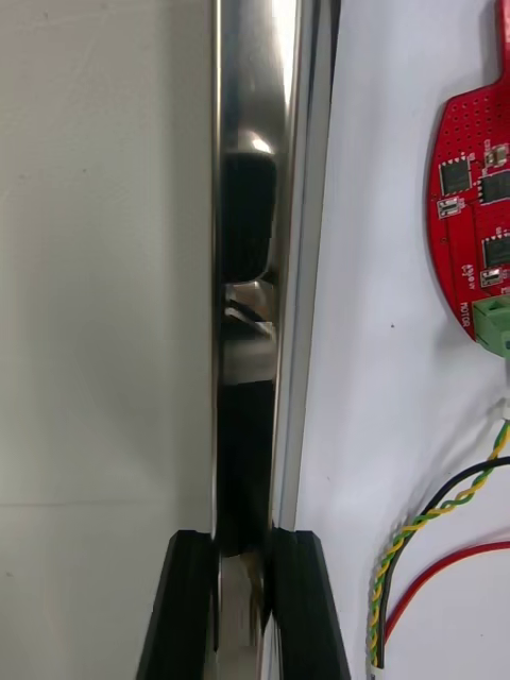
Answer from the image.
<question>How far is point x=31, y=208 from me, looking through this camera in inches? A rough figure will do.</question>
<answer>3</answer>
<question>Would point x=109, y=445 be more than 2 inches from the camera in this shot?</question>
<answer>yes</answer>
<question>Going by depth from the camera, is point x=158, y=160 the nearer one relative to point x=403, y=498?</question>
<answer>yes</answer>
